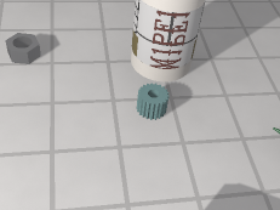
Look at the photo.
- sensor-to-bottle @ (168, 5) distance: 30.6 centimeters
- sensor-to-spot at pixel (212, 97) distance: 35.2 centimeters
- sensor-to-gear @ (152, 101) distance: 31.8 centimeters
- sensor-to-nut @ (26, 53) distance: 35.4 centimeters
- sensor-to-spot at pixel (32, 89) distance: 34.2 centimeters
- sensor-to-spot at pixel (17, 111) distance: 32.4 centimeters
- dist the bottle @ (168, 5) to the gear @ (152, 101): 7.4 centimeters
